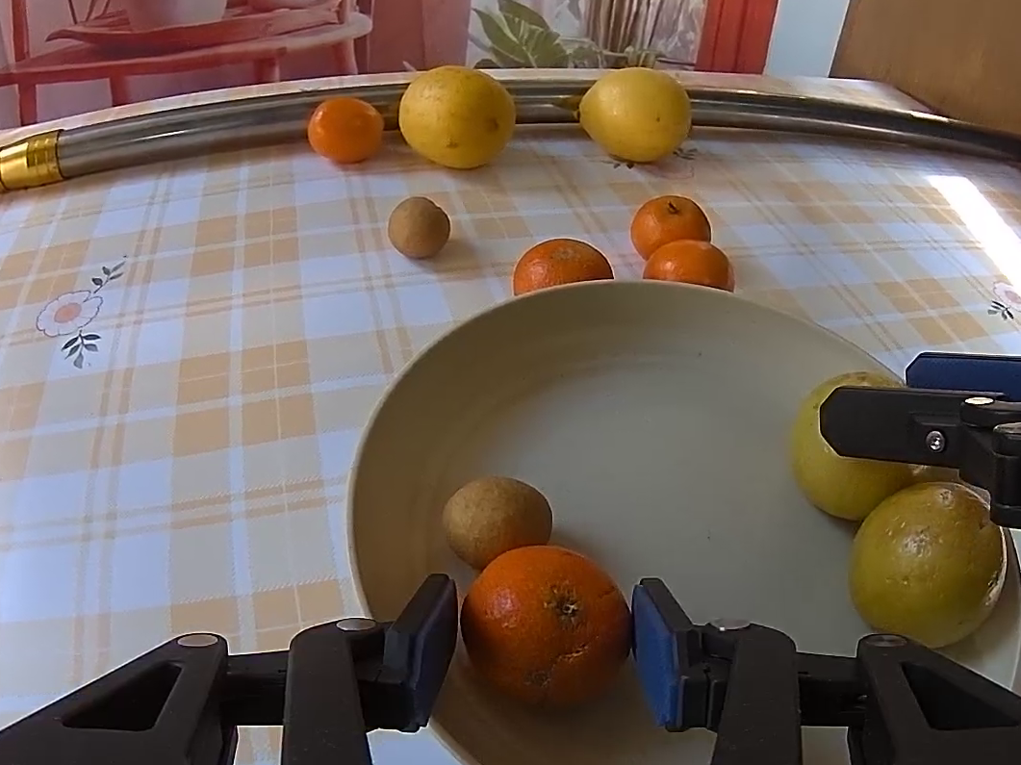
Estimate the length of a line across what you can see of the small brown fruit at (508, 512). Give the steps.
True size: about 2.7 cm
Edge pixels: (445, 538), (544, 498)
Size in pixels = sqrt((544 - 445)^2 + (538 - 498)^2) = 107 px
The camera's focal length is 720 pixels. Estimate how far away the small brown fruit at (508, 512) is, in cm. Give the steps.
Depth = focal length * true size / size in pixels = 720 * 2.7 / 107 = 18.2 cm
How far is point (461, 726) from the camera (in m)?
0.135
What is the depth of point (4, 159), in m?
0.307
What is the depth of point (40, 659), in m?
0.155
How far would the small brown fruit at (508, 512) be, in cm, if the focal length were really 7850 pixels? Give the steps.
Depth = focal length * true size / size in pixels = 7850 * 2.7 / 107 = 198.1 cm
